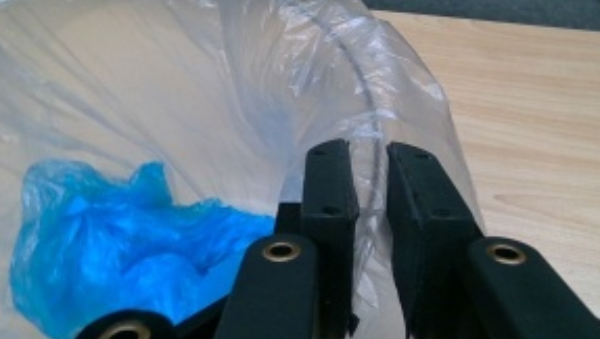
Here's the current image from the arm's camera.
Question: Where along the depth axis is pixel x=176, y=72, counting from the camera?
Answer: 7.7in

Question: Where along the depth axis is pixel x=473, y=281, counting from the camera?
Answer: 2.6in

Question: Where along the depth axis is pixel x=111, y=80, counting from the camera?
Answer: 7.8in

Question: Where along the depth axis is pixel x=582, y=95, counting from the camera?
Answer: 12.3in

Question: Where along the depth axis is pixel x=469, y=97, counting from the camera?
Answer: 12.7in

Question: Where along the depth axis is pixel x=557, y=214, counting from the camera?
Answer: 10.4in

